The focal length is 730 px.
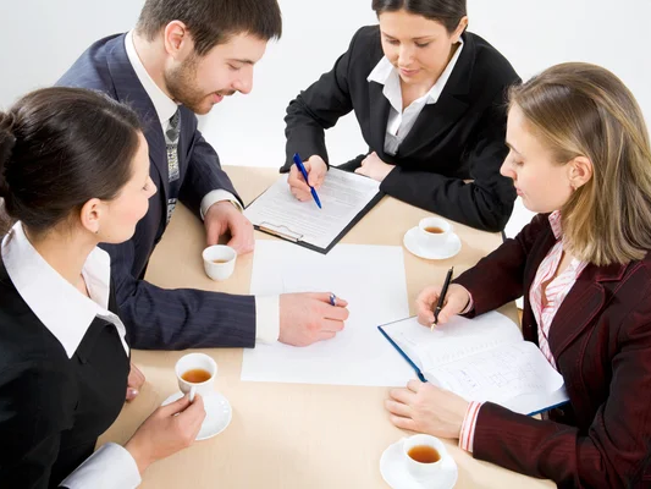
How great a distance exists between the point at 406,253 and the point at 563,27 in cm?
201

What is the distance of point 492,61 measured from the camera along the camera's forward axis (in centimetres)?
215

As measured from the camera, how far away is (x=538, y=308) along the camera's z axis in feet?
5.47

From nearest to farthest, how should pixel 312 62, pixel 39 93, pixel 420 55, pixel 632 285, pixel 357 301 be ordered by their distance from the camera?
pixel 39 93 → pixel 632 285 → pixel 357 301 → pixel 420 55 → pixel 312 62

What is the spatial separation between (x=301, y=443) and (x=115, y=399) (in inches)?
13.2

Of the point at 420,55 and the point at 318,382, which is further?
the point at 420,55

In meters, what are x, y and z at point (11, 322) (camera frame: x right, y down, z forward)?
(-0.48, 0.12, 1.12)

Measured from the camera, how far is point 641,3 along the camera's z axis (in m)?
3.16

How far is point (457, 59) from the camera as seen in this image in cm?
215

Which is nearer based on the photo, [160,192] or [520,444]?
[520,444]

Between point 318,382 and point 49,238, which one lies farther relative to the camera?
point 318,382

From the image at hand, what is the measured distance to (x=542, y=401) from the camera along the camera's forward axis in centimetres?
146

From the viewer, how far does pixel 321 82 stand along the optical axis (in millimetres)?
2432

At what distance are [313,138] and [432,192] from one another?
48 centimetres

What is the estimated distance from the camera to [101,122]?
1.20 metres

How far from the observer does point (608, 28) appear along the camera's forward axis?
3264 mm

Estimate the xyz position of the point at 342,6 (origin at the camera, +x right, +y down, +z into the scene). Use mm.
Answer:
(84, -1161, 3581)

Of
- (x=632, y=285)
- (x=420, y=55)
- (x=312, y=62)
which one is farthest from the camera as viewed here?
(x=312, y=62)

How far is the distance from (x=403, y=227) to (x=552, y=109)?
2.06 feet

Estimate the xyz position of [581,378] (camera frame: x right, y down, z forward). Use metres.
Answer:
(0.52, 0.27, 1.47)

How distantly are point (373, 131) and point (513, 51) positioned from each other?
1472mm

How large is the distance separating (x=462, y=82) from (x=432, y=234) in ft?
1.83

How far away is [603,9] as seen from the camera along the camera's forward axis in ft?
10.7
